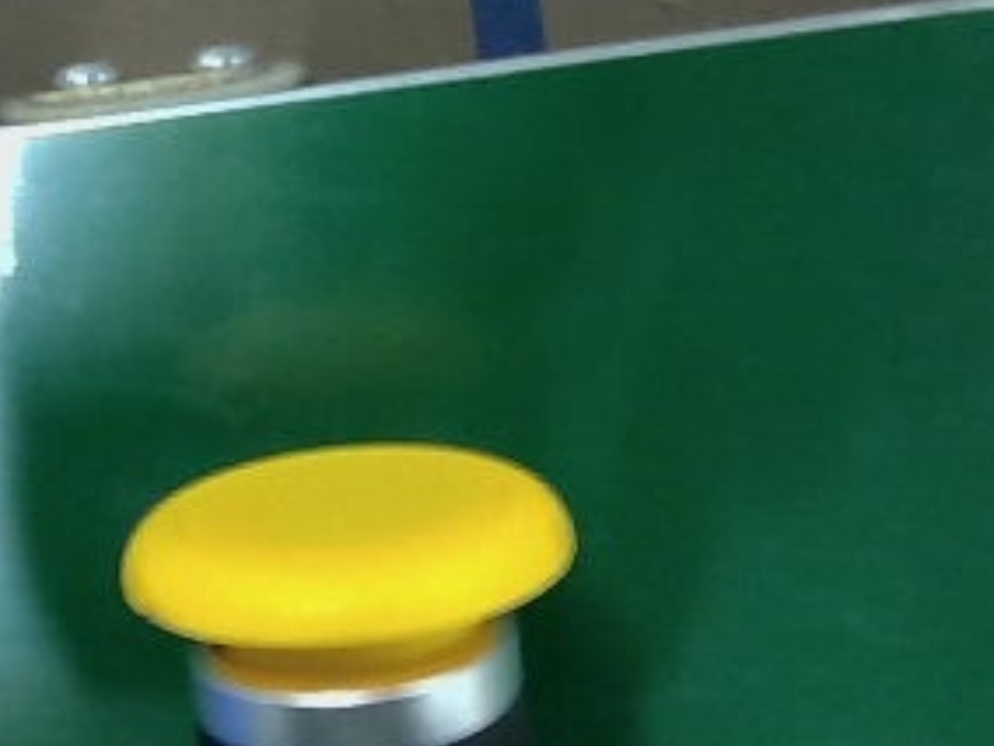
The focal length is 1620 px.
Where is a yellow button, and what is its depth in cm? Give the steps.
Pixel: (341, 548)
Edge pixels: (131, 549), (572, 549)
Span in pixels = 572 − 131 = 441 px
Real span ≈ 4.0 cm
Depth = focal length × real span / span in pixels = 1620 × 4.0 / 441 = 14.7 cm
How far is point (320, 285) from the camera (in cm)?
17.4
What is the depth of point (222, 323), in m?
0.175
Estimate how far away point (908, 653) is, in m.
0.179
